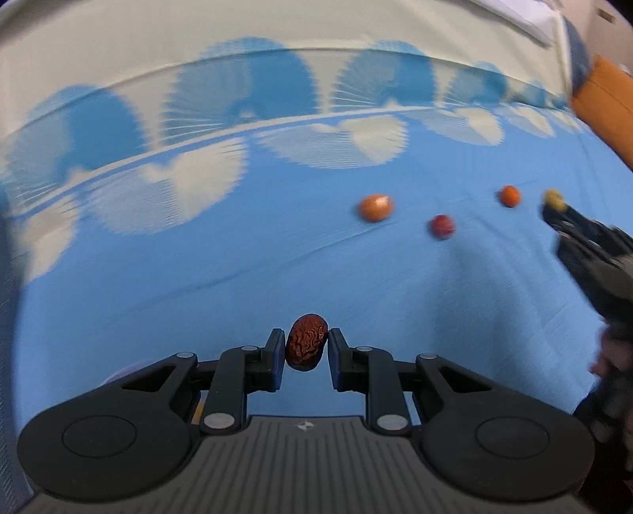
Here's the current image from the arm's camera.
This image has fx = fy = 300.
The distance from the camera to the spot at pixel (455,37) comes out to 45.6cm.
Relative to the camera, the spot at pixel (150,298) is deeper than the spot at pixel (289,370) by 4.2cm.
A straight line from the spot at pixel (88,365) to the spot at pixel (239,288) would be 20.7cm long.
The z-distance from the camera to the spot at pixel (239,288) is 31.7cm.
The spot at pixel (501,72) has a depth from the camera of 54.3cm.
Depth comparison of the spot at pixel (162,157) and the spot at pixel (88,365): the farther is the spot at pixel (162,157).
